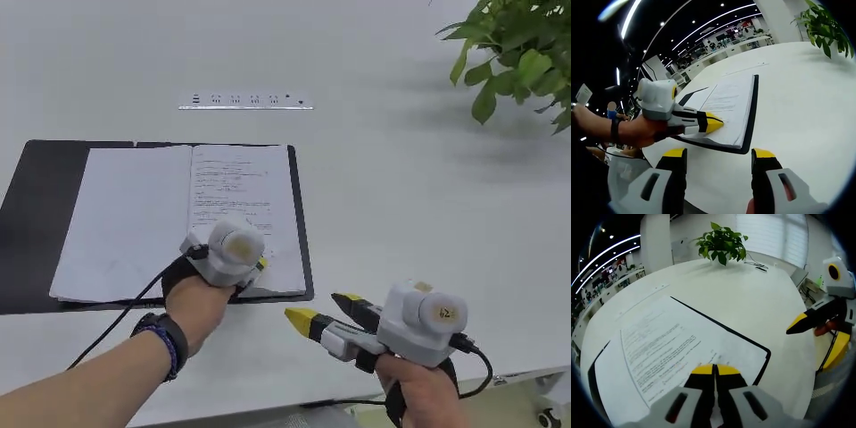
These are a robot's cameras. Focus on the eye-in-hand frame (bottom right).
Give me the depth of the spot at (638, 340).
14.5 centimetres.
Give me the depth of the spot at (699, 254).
60.0 centimetres.
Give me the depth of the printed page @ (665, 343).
14.5 centimetres.
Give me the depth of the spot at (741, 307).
23.6 centimetres.
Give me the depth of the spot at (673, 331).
16.6 centimetres.
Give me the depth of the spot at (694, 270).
53.4 centimetres.
